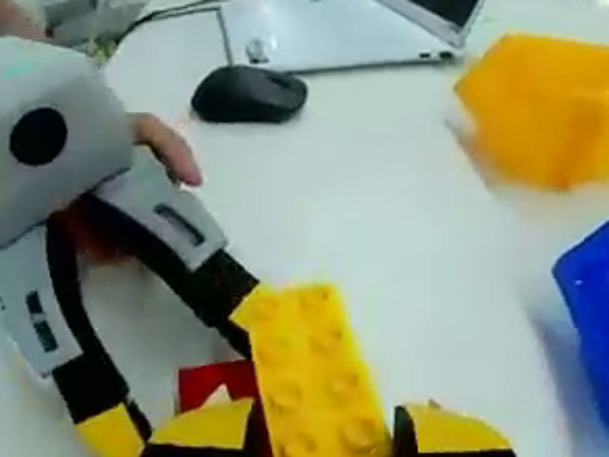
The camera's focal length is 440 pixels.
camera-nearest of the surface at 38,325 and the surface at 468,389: The surface at 38,325.
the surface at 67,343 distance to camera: 139 mm.
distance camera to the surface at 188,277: 164 mm.
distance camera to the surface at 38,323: 140 mm.
